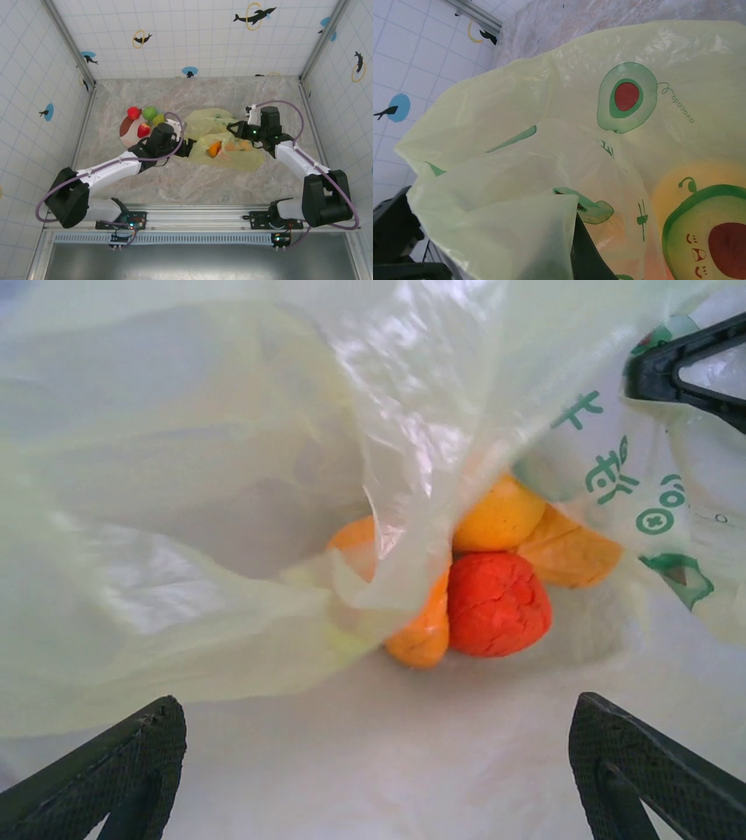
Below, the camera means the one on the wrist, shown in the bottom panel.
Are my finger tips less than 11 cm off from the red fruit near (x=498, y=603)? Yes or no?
No.
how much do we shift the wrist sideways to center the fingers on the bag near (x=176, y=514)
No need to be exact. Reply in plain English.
10 cm left to line up with the bag near (x=176, y=514).
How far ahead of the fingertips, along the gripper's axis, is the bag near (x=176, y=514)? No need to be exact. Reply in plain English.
15 cm forward.
